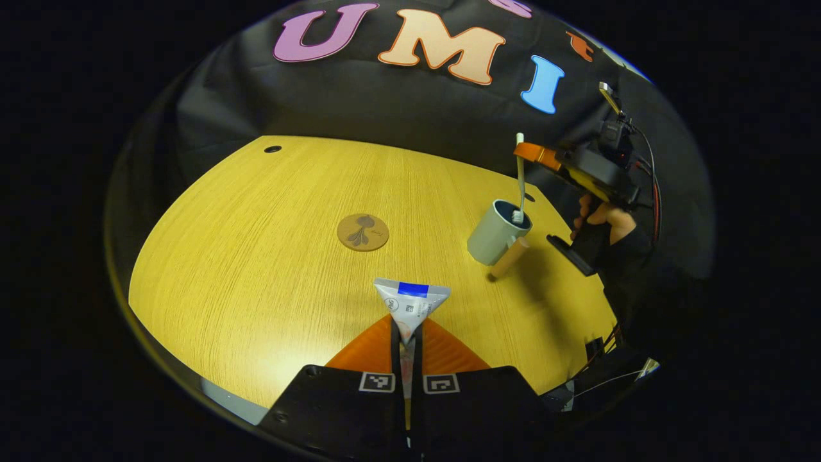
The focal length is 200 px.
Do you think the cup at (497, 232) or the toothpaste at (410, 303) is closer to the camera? toothpaste
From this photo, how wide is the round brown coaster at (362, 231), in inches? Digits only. 3.1
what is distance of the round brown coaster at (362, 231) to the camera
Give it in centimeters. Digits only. 30.2
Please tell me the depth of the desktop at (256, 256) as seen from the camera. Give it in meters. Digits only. 0.224
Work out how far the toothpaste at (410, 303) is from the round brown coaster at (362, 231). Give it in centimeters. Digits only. 19.7
